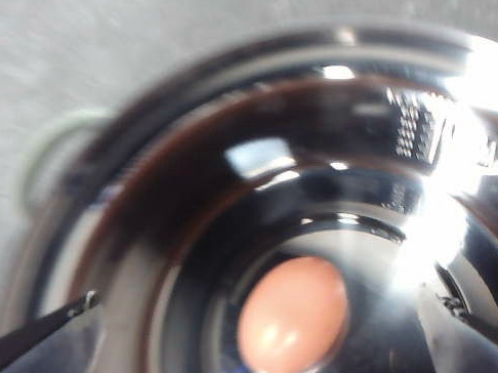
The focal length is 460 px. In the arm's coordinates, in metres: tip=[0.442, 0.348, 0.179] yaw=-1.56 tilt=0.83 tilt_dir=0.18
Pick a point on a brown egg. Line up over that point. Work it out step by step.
Brown egg: pixel (293, 317)
Spot straight below the gripper: (293, 346)
Offset right in the image ~ 0.001 m
Offset up in the image ~ 0.011 m
Image right, in the arm's axes = (cos(yaw), sin(yaw)) = (cos(-1.56), sin(-1.56)) = (0.011, -1.000)
Image up, in the arm's axes = (-sin(yaw), cos(yaw)) = (1.000, 0.011)
Move = offset right * image right + offset up * image up = 0.001 * (0.011, -1.000) + 0.011 * (1.000, 0.011) = (0.011, -0.001) m
Goal = tip + move = (0.442, 0.348) + (0.011, -0.001) = (0.453, 0.347) m
Distance to move = sqrt(0.011**2 + (-0.001)**2) = 0.011 m
Lined up to begin with (within 0.02 m)? 0.011 < 0.02, so yes
